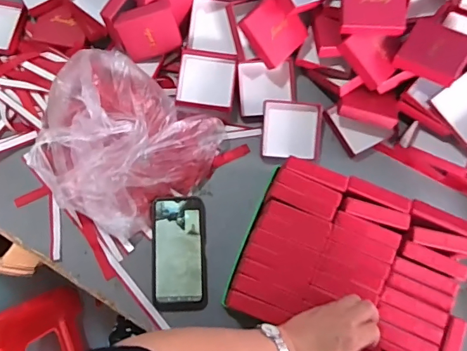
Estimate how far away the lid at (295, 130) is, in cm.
69.7
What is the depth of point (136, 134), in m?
0.559
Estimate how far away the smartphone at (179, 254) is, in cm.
65.3
